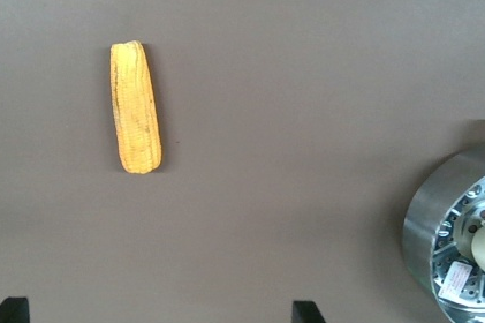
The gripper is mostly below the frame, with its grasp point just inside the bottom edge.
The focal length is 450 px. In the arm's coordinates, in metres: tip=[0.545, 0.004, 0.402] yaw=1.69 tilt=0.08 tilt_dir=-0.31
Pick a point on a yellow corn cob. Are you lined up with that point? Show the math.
Yellow corn cob: pixel (134, 103)
Where the gripper would land: (192, 135)
Gap right in the image ≈ -0.066 m
Gap up in the image ≈ 0.045 m
Image right, in the arm's axes = (cos(yaw), sin(yaw)) = (cos(1.69), sin(1.69)) = (-0.119, 0.993)
Image up, in the arm's axes = (-sin(yaw), cos(yaw)) = (-0.993, -0.119)
Move = gap right × image right + gap up × image up = -0.066 × (-0.119, 0.993) + 0.045 × (-0.993, -0.119) = (-0.037, -0.071) m
New position = tip + move = (0.545, 0.004) + (-0.037, -0.071) = (0.508, -0.067) m
Length of the move = √((-0.037)² + (-0.071)²) = 0.080 m
Lined up (within 0.02 m)? 0.080 ≥ 0.02, so no
